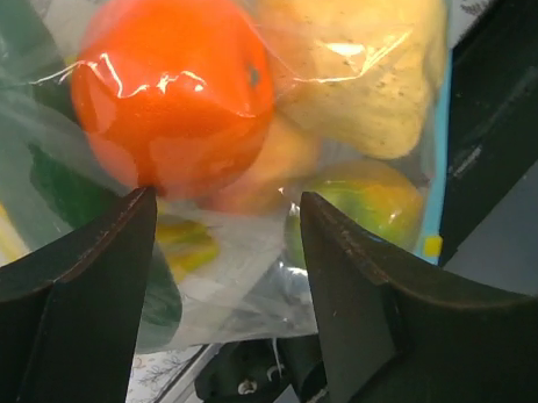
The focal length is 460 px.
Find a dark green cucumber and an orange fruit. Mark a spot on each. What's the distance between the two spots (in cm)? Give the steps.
Dark green cucumber: pixel (2, 64), depth ≈ 15.6 cm
Orange fruit: pixel (173, 85), depth ≈ 12.6 cm
Offset in the image plane ≈ 6.4 cm
Depth offset = 15.6 − 12.6 = 3.0 cm
Straight-line distance = √(offset in the image plane² + depth offset²) = √(6.4² + 3.0²) = 7.1 cm
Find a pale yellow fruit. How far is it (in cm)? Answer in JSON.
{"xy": [351, 7], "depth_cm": 15.9}
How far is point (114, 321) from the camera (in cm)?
10.2
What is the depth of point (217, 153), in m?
0.14
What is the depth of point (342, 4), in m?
0.16
